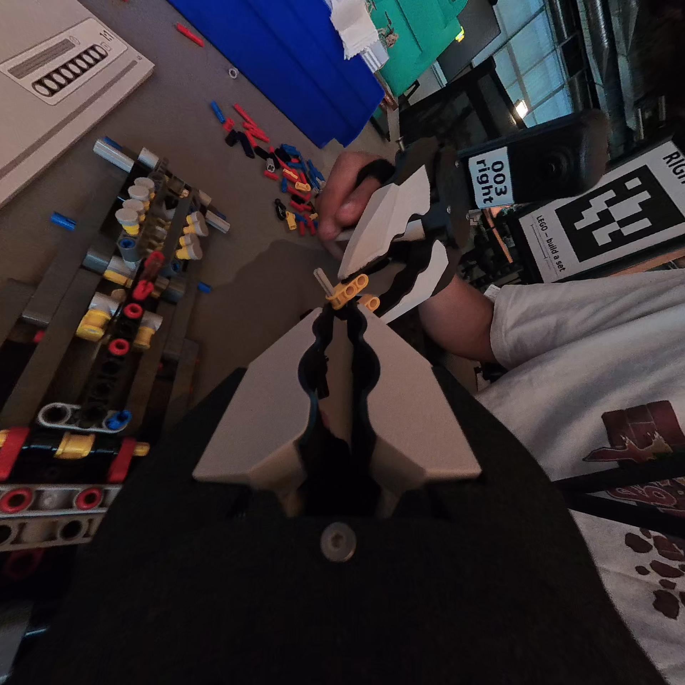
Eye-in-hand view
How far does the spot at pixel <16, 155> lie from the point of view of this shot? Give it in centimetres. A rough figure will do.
13 cm.
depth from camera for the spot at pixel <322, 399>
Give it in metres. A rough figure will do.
0.22 m.
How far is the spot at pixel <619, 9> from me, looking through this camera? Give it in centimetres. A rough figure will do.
357 cm.
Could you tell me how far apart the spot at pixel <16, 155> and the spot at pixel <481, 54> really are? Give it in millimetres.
7125 mm.
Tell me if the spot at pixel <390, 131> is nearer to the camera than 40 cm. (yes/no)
No.
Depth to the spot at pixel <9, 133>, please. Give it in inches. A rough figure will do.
5 in.
